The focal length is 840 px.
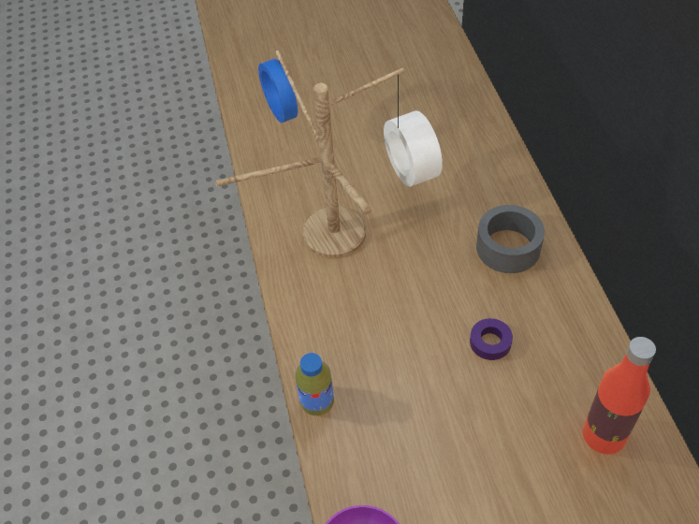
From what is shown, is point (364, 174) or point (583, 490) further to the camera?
point (364, 174)

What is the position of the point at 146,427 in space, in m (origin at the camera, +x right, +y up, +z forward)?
(-0.508, -0.413, 2.092)

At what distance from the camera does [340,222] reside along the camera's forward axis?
141.7cm

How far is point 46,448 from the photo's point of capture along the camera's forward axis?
2069 mm

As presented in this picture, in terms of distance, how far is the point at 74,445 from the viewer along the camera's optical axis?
6.792 feet

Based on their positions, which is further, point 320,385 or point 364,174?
point 364,174

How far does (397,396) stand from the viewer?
1.227 meters

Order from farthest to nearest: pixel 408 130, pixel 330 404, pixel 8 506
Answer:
pixel 8 506 > pixel 408 130 > pixel 330 404

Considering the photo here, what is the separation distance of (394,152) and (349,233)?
0.500 ft

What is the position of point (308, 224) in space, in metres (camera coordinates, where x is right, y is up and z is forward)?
(-0.070, 0.064, 1.418)

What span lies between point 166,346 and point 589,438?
1355 millimetres

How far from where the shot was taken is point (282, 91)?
130.7 cm

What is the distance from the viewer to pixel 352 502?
113.2cm

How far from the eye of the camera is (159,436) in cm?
207.5

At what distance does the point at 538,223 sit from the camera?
4.434 ft

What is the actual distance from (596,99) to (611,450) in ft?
2.911

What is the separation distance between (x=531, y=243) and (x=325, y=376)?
0.409m

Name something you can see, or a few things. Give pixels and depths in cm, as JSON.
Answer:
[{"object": "bottle", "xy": [314, 385], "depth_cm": 115.1}]
